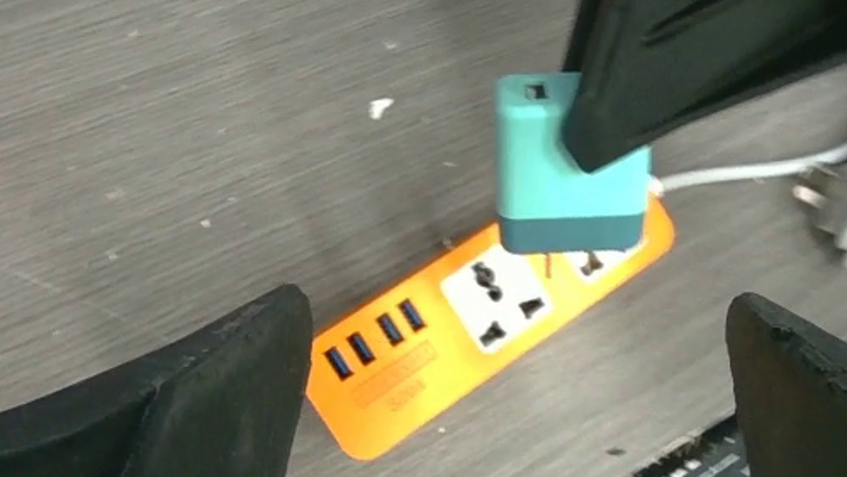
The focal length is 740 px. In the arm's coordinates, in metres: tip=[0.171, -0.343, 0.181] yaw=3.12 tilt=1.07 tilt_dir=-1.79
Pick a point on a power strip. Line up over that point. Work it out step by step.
Power strip: pixel (452, 325)
Where the gripper would land: (398, 326)
Gap right in the image ≈ 0.021 m
Gap up in the image ≈ 0.001 m
Image right, in the arm's axes = (cos(yaw), sin(yaw)) = (cos(3.12), sin(3.12)) = (-1.000, 0.022)
Image up, in the arm's axes = (-sin(yaw), cos(yaw)) = (-0.022, -1.000)
Move = gap right × image right + gap up × image up = 0.021 × (-1.000, 0.022) + 0.001 × (-0.022, -1.000) = (-0.021, -0.001) m
New position = tip + move = (0.171, -0.343) + (-0.021, -0.001) = (0.150, -0.344) m
Length of the move = √((-0.021)² + (-0.001)²) = 0.021 m
Lined up already (within 0.02 m)? 0.021 ≥ 0.02, so no
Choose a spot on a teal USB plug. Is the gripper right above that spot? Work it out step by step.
Teal USB plug: pixel (572, 211)
Where the gripper would land: (398, 326)
Gap right in the image ≈ 0.028 m
Gap up in the image ≈ 0.030 m
Image right, in the arm's axes = (cos(yaw), sin(yaw)) = (cos(3.12), sin(3.12)) = (-1.000, 0.022)
Image up, in the arm's axes = (-sin(yaw), cos(yaw)) = (-0.022, -1.000)
Move = gap right × image right + gap up × image up = 0.028 × (-1.000, 0.022) + 0.030 × (-0.022, -1.000) = (-0.029, -0.029) m
New position = tip + move = (0.171, -0.343) + (-0.029, -0.029) = (0.142, -0.372) m
Length of the move = √((-0.029)² + (-0.029)²) = 0.041 m
Lined up (within 0.02 m)? 0.041 ≥ 0.02, so no
